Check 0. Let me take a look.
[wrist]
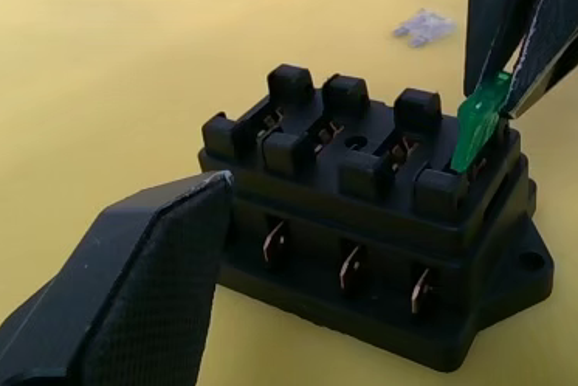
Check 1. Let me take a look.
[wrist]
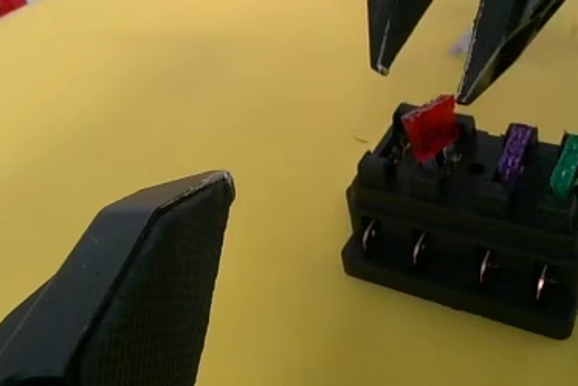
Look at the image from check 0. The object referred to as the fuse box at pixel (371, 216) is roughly 8.0 centimeters long.
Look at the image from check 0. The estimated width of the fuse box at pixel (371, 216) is 5.3 centimeters.
